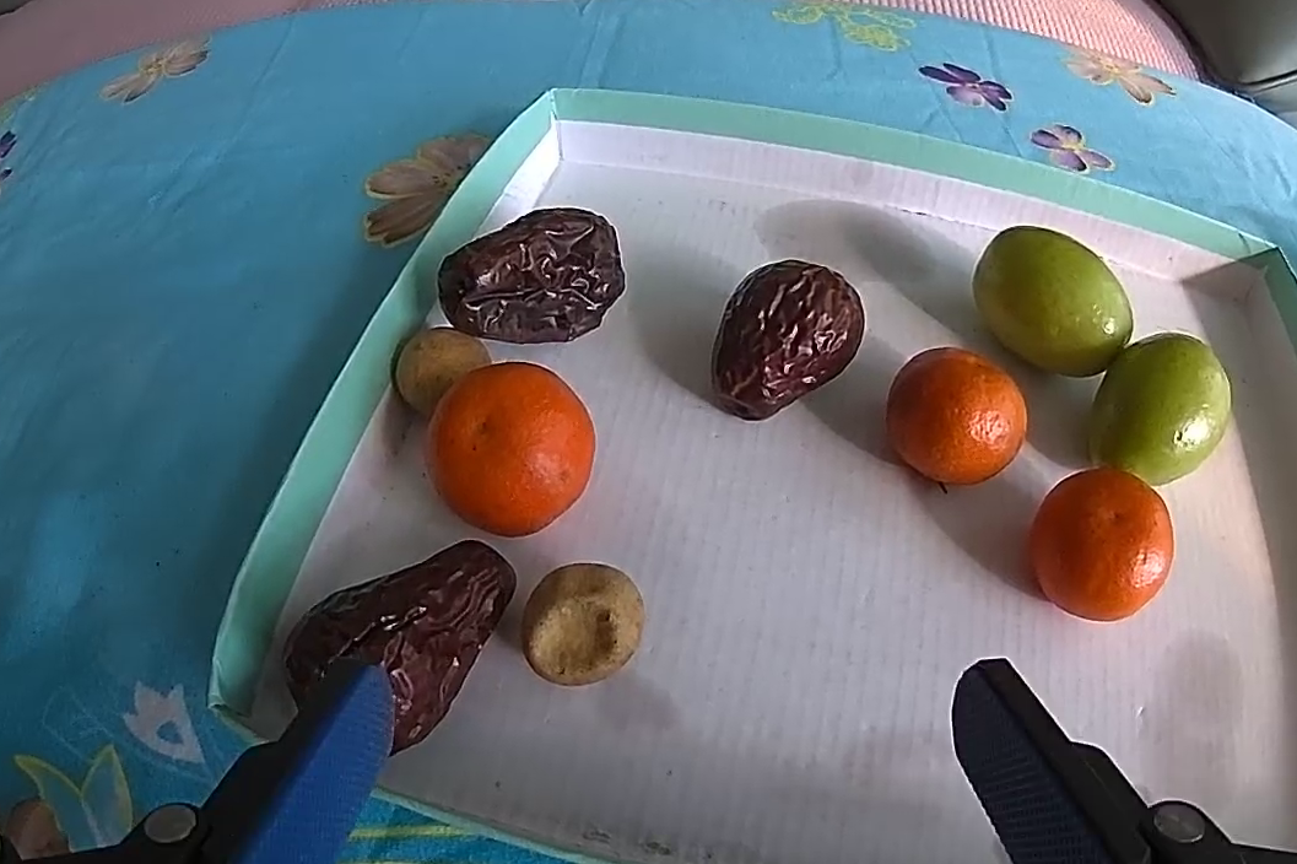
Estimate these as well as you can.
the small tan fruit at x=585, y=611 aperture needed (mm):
24
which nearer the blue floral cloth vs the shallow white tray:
shallow white tray
